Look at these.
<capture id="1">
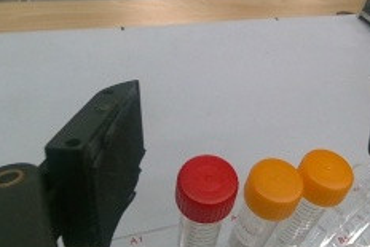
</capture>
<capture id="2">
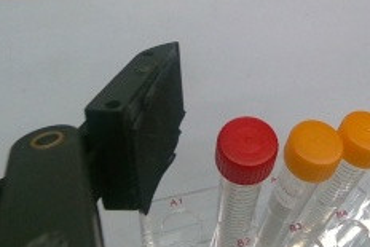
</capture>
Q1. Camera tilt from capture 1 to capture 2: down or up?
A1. Down.

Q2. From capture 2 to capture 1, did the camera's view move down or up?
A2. Up.

